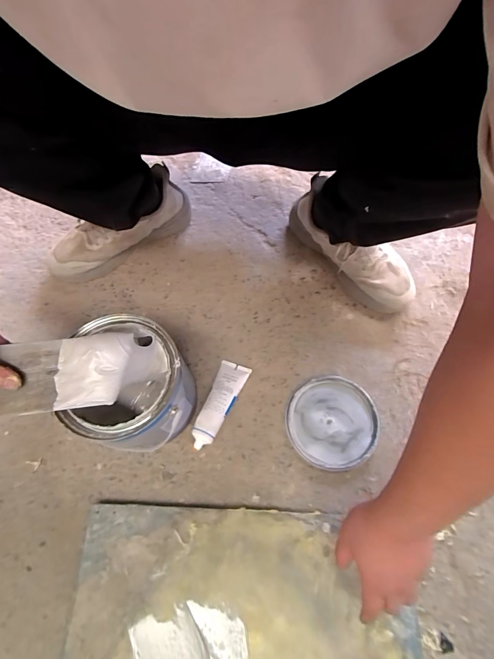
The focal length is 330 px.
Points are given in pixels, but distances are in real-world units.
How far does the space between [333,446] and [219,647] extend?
291 millimetres

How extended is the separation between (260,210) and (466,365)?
1.773 feet

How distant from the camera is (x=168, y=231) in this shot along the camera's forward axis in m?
0.66

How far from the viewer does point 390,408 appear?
1.778ft

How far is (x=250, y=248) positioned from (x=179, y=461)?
0.41 metres

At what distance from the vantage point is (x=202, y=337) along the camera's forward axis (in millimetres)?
587

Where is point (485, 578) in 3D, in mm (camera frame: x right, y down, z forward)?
(332, 347, 455)

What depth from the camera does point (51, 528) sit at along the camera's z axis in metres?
0.47

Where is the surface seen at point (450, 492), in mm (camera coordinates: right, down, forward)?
(158, 126, 253)

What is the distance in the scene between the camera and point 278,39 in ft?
0.59

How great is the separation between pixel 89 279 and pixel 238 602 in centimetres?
57.3

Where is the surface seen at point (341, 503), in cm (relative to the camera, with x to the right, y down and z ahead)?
(14.1, 25.8, 48.4)

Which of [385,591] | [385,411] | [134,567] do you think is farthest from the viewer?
[385,411]

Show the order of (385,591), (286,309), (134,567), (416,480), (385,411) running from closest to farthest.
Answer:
(416,480), (385,591), (134,567), (385,411), (286,309)

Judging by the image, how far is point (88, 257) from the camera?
590 millimetres

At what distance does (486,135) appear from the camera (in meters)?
0.17

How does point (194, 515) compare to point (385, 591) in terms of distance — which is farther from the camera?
point (194, 515)

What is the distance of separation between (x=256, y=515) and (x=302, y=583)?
0.330ft

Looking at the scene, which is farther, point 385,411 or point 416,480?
point 385,411

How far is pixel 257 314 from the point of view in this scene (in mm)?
599

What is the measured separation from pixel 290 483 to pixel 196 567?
16.8cm

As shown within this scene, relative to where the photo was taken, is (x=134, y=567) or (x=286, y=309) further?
(x=286, y=309)

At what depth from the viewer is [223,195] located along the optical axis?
2.308ft
